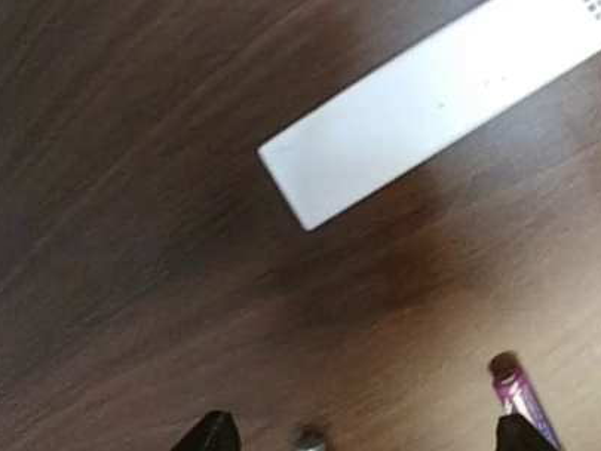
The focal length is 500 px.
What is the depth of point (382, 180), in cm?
14.3
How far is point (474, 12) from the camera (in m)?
0.133
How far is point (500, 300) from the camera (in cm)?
14.1
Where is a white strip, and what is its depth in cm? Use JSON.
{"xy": [560, 17], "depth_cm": 12.8}
